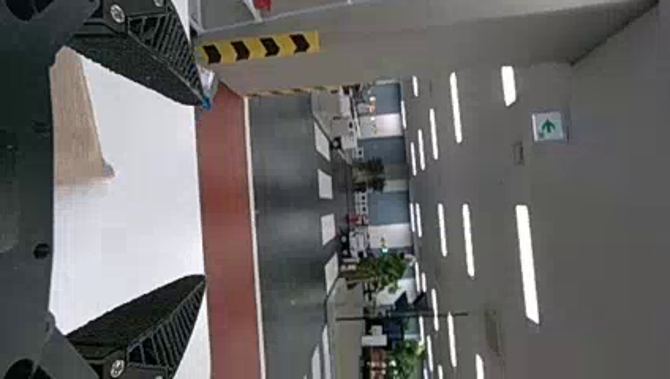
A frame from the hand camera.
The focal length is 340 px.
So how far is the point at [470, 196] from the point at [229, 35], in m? 5.05
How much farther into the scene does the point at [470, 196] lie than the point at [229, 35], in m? 3.92
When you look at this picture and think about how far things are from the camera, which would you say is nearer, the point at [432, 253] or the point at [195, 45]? point at [195, 45]
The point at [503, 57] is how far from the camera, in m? 2.51
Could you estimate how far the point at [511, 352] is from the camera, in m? 4.51
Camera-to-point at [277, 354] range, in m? 3.56
